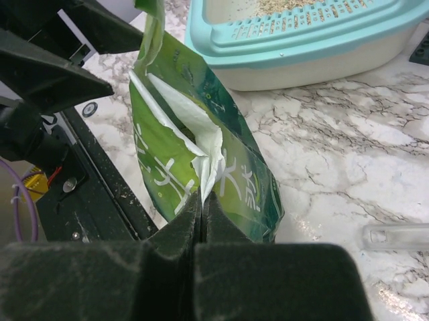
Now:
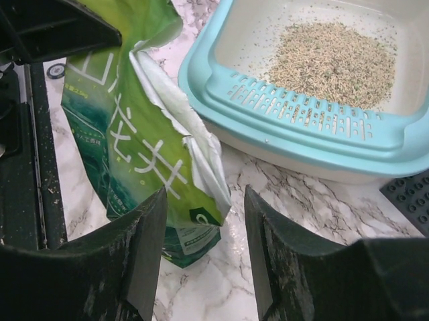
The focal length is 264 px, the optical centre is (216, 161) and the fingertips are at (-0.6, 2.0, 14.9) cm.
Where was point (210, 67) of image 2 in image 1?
[209, 24]
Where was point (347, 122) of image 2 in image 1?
[345, 4]
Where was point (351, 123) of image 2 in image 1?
[349, 3]
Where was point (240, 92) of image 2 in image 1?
[242, 30]
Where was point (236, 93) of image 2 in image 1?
[239, 33]
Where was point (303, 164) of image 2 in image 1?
[324, 65]
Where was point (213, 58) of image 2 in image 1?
[207, 21]
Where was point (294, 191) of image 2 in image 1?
[329, 99]
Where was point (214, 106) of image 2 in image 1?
[224, 52]
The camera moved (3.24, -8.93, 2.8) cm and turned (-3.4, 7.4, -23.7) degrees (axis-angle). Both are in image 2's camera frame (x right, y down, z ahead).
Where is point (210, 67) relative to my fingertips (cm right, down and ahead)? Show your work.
Same point in image 1: (209, 24)
Lens distortion: small
With the camera's turn undone = (209, 24) rotated by (3.4, -7.4, 23.7) degrees = (236, 6)
Shift in y = 6 - 67 = -61 px
Pixels from centre = 6 - 161 = -155 px
Depth = (focal length · move down - pixels from centre · move ahead) / shift = (264 · (-8.93) - (-155) · 2.8) / (-61) = (-2357.52 - (-434)) / (-61) = -1923.52 / (-61) = 31.5 cm
Right of the camera = (x - centre x) · depth / focal length = (210 - 216) · 31.5 / 264 = -0.7 cm
Down from the camera = (y - centre y) · depth / focal length = (67 - 161) · 31.5 / 264 = -11.2 cm
From the fingertips = (right, down, depth) - fingertips = (-0.7, -11.2, 31.5) - (-0.6, 2.0, 14.9) = (-0.1, -13.2, 16.6) cm
Would the fingertips close on that exact spot? no
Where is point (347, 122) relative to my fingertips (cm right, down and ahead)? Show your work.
Same point in image 1: (345, 4)
Lens distortion: small
With the camera's turn undone = (345, 4) rotated by (3.4, -7.4, 23.7) degrees = (361, 51)
Shift in y = 51 - 122 = -71 px
Pixels from centre = 51 - 161 = -110 px
Depth = (focal length · move down - pixels from centre · move ahead) / shift = (264 · (-8.93) - (-110) · 2.8) / (-71) = (-2357.52 - (-308)) / (-71) = -2049.52 / (-71) = 28.9 cm
Right of the camera ≈ 14.5 cm
Down from the camera ≈ -4.4 cm
From the fingertips = (right, down, depth) - fingertips = (14.5, -4.4, 28.9) - (-0.6, 2.0, 14.9) = (15.1, -6.4, 14.0) cm
Would the fingertips close on that exact spot? no
